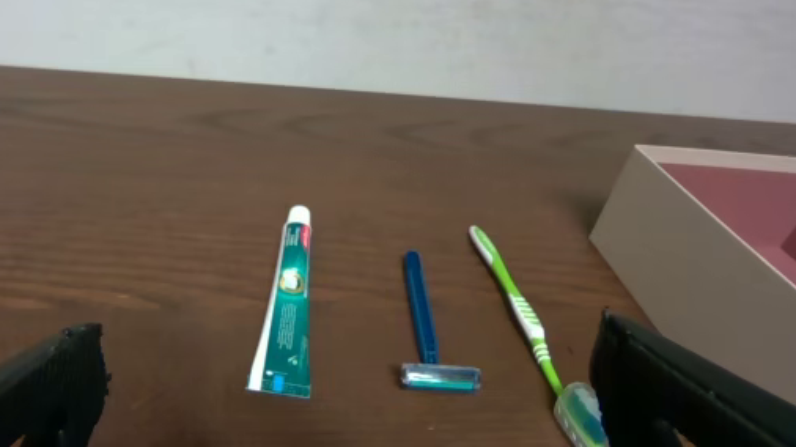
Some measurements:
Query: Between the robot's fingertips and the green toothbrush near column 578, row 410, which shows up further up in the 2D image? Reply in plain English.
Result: In the 2D image, the robot's fingertips appear further up.
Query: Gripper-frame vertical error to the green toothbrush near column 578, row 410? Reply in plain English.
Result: You'd move 15.9 cm down.
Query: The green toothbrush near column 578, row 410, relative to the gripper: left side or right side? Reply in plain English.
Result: Right, that's it.
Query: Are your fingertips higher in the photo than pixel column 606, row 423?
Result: Yes.
